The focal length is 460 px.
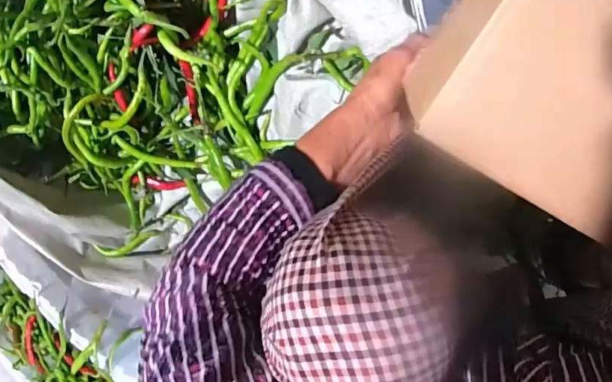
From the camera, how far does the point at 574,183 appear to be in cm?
30.4

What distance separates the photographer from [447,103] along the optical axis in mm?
304

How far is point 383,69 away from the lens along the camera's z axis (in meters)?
0.398

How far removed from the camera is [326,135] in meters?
0.388

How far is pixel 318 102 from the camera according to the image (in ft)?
1.987

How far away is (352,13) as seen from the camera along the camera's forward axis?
1.704 feet

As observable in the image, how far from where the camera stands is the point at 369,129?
0.397m
